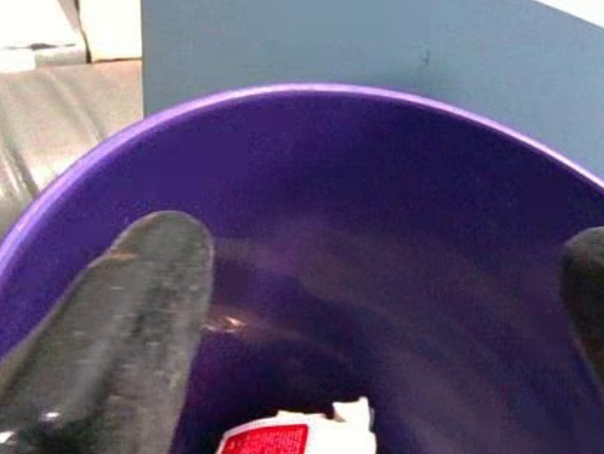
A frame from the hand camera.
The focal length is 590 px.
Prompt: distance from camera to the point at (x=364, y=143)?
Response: 27.1 cm

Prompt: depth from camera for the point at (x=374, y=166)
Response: 28.1 cm

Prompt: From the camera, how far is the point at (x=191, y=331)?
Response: 8.8 cm

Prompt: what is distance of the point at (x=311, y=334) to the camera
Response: 35.0 cm

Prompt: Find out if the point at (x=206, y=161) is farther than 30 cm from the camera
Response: no

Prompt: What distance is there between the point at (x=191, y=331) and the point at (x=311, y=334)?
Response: 26.8 cm

